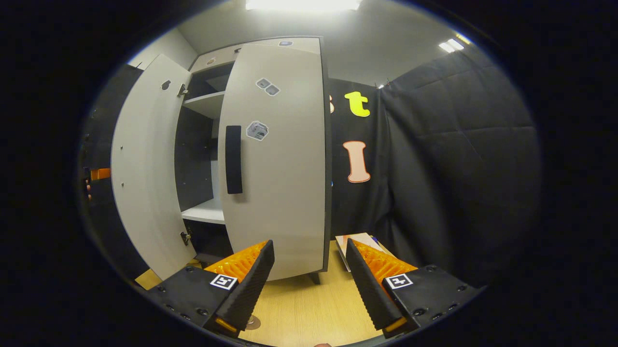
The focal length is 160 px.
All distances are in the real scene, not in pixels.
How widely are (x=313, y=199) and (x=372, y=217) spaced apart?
806 mm

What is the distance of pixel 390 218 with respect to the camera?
98.6 cm

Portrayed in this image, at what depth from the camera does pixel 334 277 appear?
53.0 centimetres

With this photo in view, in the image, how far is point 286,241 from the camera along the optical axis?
38.6cm

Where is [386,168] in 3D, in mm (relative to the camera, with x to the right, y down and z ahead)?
(557, -69, 1022)

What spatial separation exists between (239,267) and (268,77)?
17.44 inches

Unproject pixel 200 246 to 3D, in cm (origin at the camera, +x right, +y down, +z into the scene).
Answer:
(-50.3, 36.1, 51.1)

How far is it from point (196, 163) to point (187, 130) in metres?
0.16

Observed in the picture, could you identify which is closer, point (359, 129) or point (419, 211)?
point (419, 211)

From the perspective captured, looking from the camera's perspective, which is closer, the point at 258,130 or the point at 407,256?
the point at 258,130

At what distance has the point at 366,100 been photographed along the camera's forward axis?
102.8 centimetres

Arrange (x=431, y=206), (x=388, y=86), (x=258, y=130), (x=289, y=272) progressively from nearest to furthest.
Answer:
(x=258, y=130) → (x=289, y=272) → (x=431, y=206) → (x=388, y=86)

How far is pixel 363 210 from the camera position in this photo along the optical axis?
1013 millimetres

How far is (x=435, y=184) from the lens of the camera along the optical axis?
2.165 ft

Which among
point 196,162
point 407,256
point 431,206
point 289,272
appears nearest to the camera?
point 289,272

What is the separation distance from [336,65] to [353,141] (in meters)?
0.85

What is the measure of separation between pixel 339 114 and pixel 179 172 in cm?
98.5

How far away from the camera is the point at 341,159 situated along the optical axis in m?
0.93

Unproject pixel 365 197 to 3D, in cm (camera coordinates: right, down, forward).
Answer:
(38.6, 15.8, 100.8)

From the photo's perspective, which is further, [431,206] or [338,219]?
[338,219]

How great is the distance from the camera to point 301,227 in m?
0.40

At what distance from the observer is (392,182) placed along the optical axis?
0.97 m

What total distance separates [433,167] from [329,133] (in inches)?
28.36
